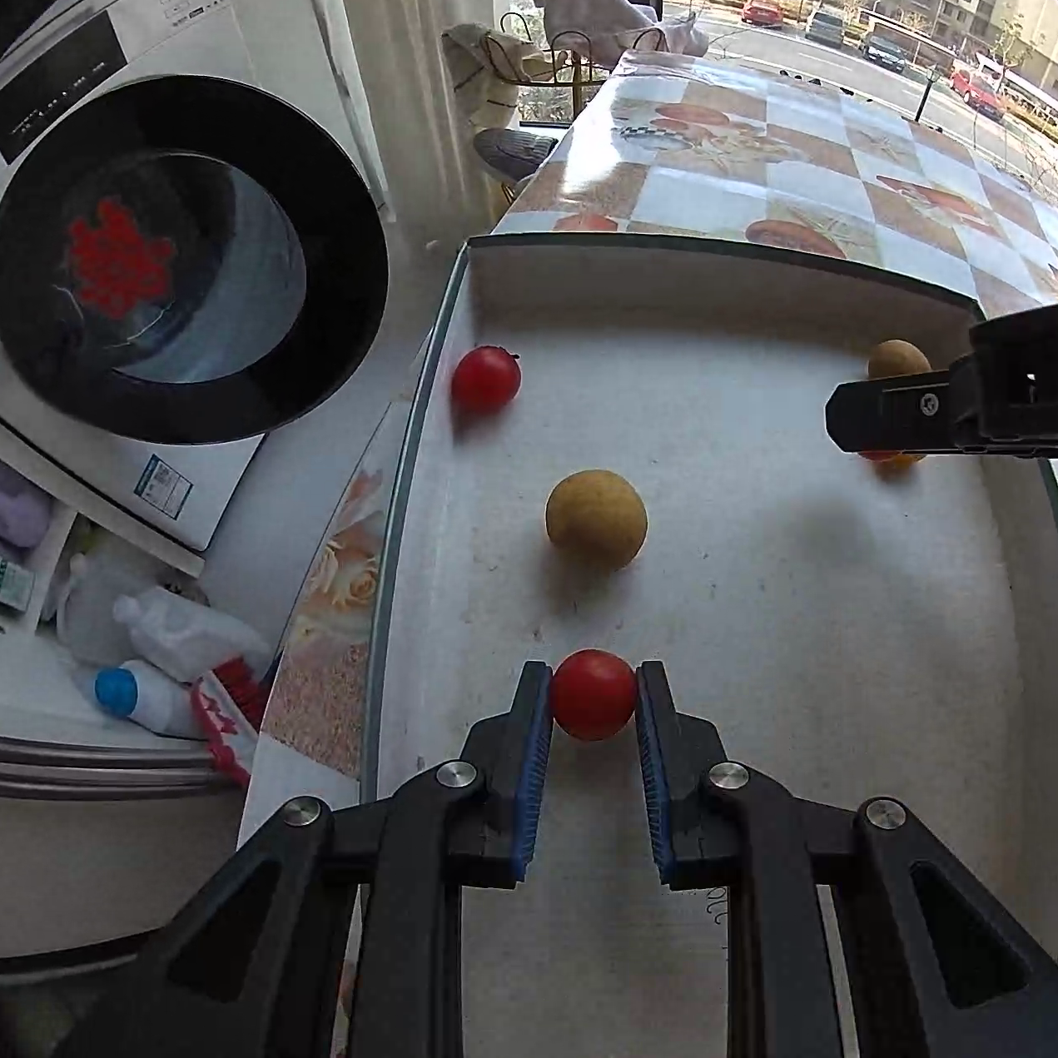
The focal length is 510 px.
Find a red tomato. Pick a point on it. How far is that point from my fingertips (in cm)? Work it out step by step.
Where the fingertips would meet: pixel (593, 679), depth ≈ 13.1 cm
Red tomato: pixel (591, 695), depth ≈ 10.8 cm
Forward = object depth − fingertip depth = 10.8 − 13.1 = -2.3 cm
Right of the fingertips ≈ 0.0 cm
Down from the fingertips ≈ -0.2 cm
Straight-line distance = √(forward² + right² + down²) = √((-2.3)² + 0.0² + (-0.2)²) = 2.3 cm
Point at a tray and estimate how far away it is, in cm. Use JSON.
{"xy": [869, 635], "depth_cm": 13.9}
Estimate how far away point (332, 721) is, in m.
0.14
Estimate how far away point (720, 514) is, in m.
0.15
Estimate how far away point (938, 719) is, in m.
0.13
